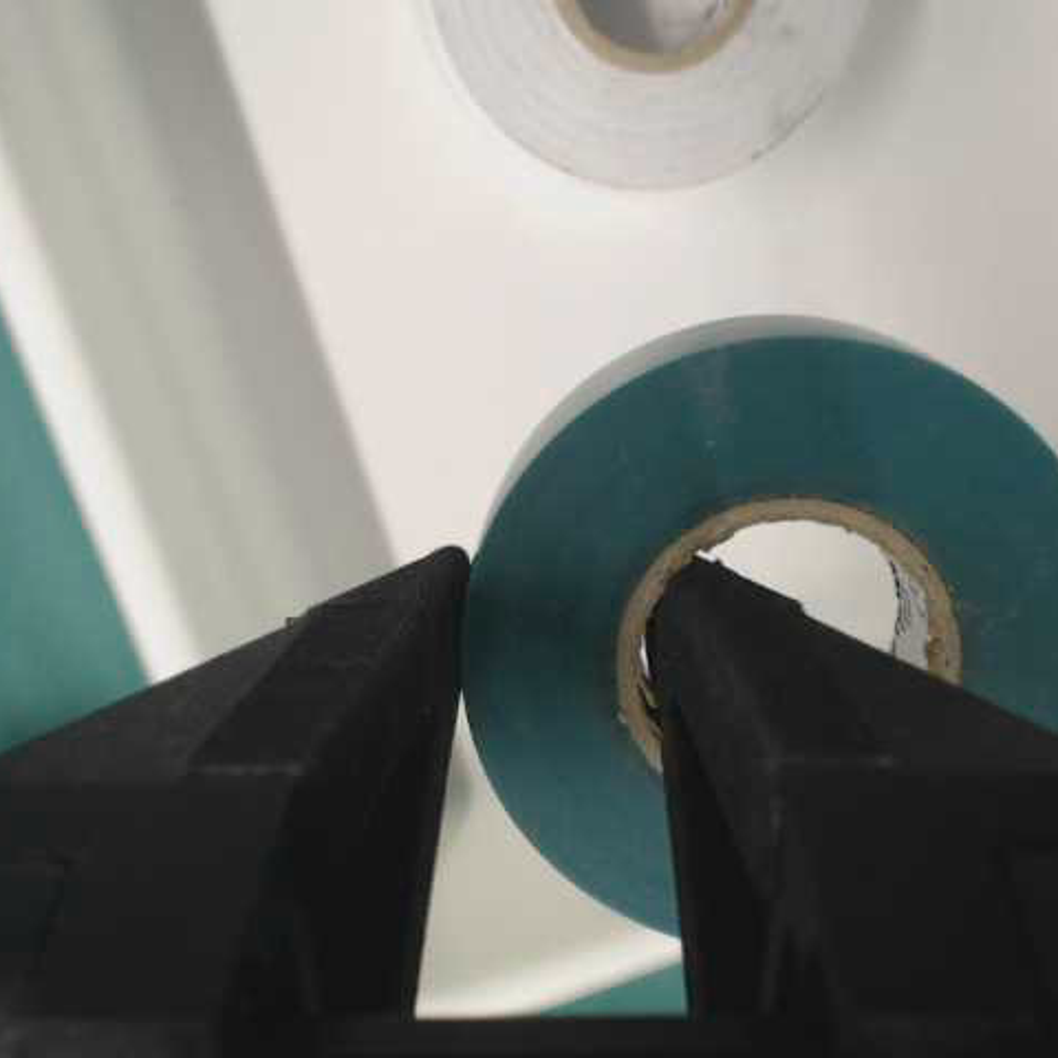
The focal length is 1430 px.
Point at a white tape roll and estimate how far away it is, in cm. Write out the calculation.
Location: (635, 93)
Opposite edges: (472, 93), (823, 93)
Size in pixels = 823 - 472 = 351 px
Physical size ≈ 6.0 cm
Depth = focal length × physical size / size in pixels = 1430 × 6.0 / 351 = 24.4 cm
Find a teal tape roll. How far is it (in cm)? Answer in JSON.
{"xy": [735, 413], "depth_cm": 13.9}
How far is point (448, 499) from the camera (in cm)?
27.3
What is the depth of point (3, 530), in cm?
26.3
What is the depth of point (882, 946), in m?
0.08
